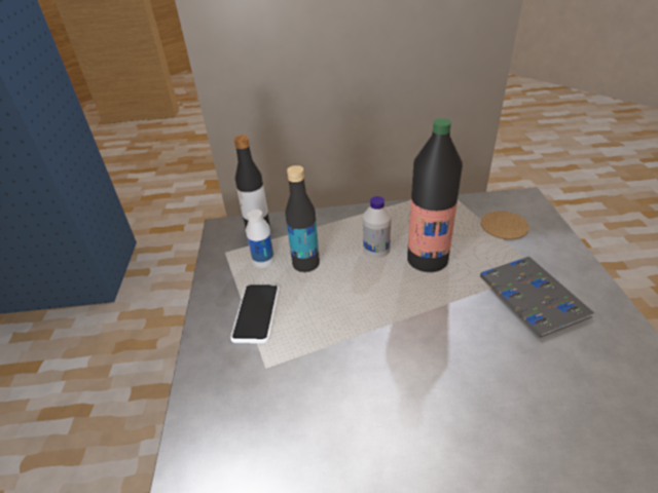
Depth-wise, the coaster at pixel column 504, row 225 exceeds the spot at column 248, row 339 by 22.3 centimetres.
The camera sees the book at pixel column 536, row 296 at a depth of 87.4 centimetres.
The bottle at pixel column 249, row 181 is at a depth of 100.4 centimetres.
